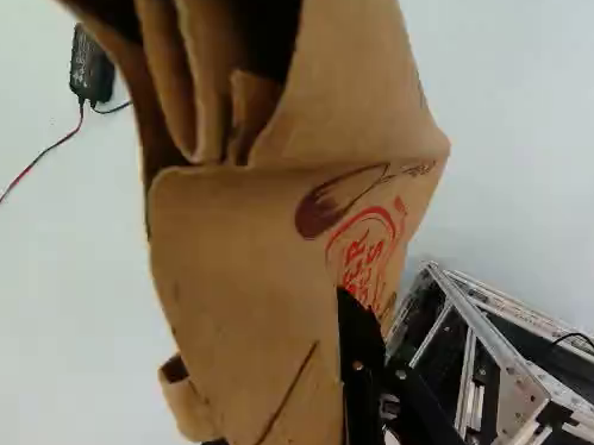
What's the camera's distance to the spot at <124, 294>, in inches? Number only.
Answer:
37.9
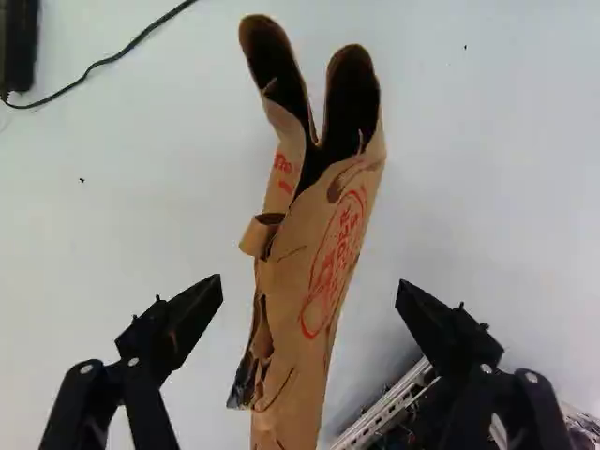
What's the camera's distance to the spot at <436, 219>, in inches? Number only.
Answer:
17.2
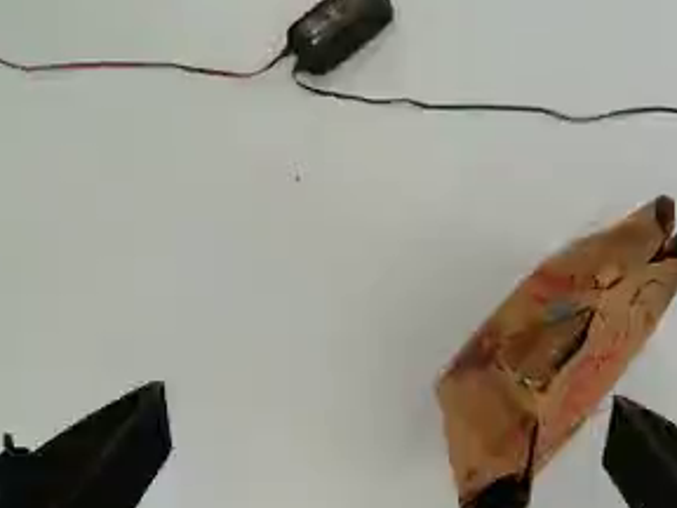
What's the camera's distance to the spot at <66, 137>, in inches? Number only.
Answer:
41.1
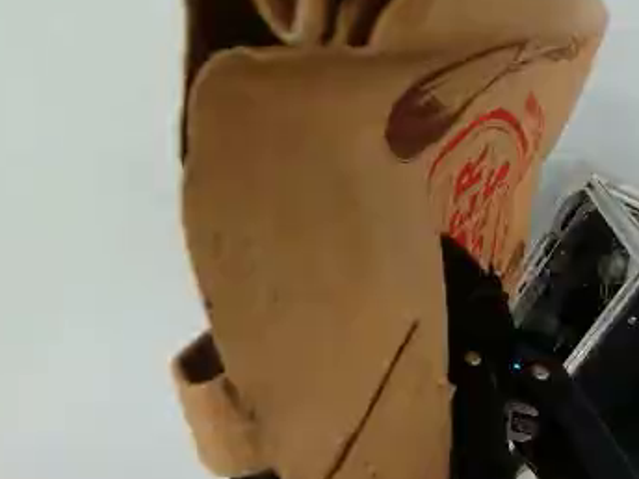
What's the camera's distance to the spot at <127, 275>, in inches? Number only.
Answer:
36.8
